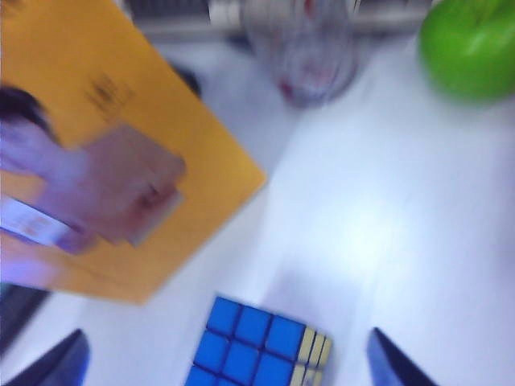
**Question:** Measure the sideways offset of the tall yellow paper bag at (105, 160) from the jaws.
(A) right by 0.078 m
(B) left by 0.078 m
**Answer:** (B)

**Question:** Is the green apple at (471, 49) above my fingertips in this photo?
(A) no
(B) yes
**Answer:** (B)

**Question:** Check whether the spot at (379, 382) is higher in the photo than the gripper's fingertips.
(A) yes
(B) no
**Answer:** (B)

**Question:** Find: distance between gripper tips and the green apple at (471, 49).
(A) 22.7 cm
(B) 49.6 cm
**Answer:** (A)

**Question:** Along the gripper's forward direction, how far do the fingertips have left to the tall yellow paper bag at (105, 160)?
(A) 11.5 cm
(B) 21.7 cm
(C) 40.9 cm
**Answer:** (A)

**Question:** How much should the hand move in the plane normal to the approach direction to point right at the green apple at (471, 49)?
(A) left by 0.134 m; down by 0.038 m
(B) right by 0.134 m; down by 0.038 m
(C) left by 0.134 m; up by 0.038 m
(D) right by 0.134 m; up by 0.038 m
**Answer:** (D)

